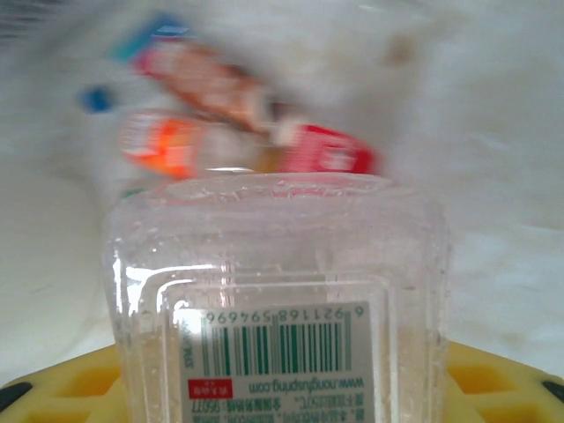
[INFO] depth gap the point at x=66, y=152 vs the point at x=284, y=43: 0.135 metres
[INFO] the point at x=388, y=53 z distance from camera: 0.277 metres
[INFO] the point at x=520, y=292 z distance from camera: 0.204 metres
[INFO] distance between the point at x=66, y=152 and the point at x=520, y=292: 0.523 metres
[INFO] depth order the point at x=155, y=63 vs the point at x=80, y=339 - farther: The point at x=80, y=339
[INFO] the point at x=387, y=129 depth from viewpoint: 0.264 metres
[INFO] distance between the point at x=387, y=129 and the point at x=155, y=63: 0.215 metres
